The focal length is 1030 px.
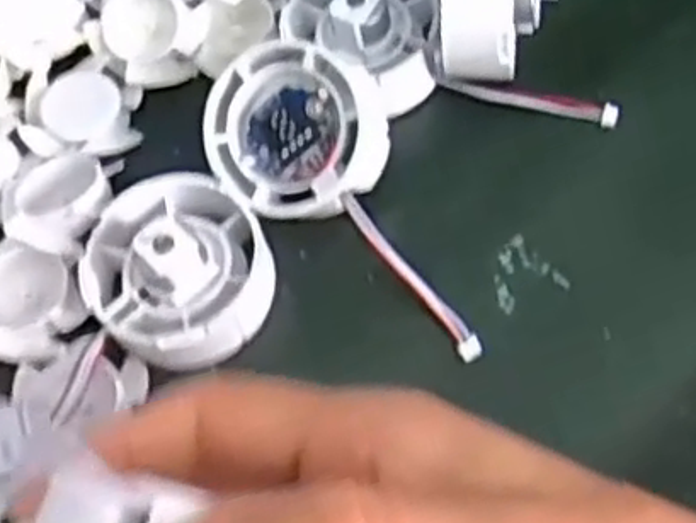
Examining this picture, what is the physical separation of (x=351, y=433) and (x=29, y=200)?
17.4 centimetres

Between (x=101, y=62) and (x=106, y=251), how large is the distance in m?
0.075

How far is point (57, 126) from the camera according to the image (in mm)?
359

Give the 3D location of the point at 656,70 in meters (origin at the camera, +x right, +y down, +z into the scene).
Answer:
(0.108, -0.067, 0.352)

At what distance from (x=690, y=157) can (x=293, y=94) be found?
13.3cm

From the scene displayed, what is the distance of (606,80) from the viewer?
35.5 centimetres

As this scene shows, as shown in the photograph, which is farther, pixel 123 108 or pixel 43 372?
pixel 123 108

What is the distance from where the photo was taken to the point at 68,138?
358mm

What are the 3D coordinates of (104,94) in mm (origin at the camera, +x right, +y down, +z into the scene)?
(-83, -58, 364)

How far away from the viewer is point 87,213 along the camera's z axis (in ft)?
1.094

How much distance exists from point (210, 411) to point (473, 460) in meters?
0.058

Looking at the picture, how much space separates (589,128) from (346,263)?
0.315ft

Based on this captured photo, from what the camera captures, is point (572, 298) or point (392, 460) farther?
point (572, 298)

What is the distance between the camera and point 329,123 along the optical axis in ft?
1.056

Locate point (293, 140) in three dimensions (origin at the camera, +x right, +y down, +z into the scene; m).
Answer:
(-0.017, -0.038, 0.327)

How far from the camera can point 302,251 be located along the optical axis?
34.1 centimetres

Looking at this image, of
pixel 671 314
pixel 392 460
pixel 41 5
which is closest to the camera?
pixel 392 460

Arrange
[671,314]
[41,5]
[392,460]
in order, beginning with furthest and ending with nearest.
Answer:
[41,5]
[671,314]
[392,460]

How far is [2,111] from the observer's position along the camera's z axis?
0.375 metres

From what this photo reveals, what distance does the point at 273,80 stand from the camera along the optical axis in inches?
13.00

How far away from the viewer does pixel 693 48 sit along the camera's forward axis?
35.4cm

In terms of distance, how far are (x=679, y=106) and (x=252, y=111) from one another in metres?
0.144
